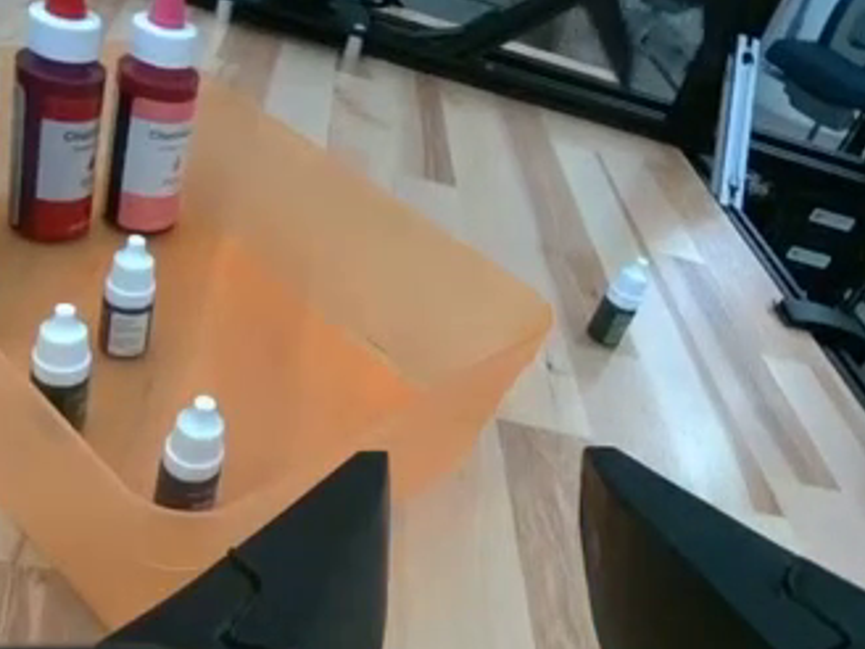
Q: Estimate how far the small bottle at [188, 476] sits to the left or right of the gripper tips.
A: Left 8.0 centimetres.
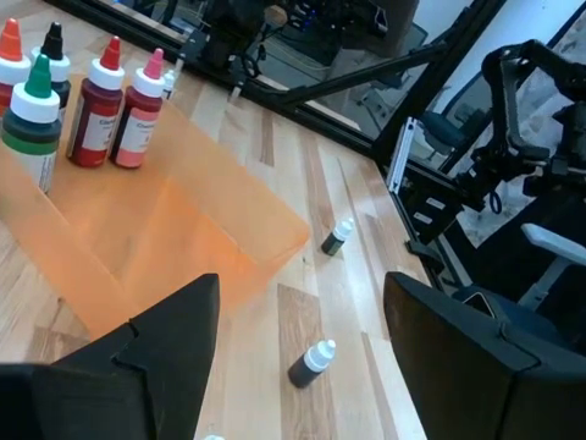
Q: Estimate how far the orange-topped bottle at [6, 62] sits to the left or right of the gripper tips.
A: Left 19.2 centimetres.
